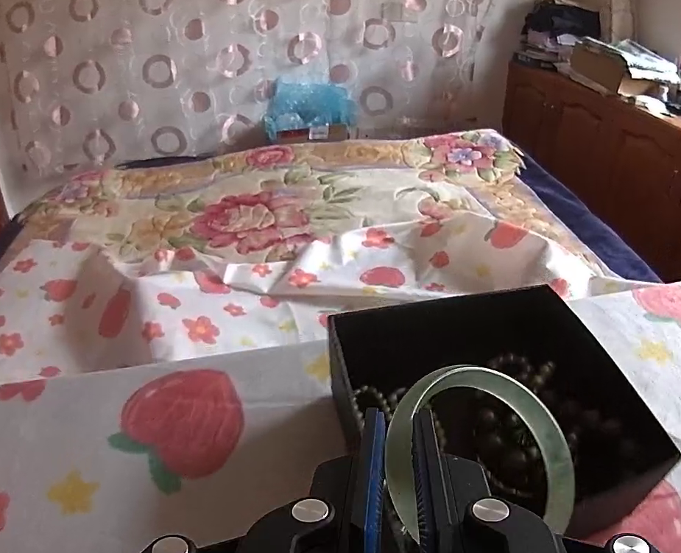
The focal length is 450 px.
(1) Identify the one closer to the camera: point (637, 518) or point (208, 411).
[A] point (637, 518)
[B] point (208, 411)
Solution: A
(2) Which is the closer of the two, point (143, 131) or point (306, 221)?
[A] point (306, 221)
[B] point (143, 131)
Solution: A
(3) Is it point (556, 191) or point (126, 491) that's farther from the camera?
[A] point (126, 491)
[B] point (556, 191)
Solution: B
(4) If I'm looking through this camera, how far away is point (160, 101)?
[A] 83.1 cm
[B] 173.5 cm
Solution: B
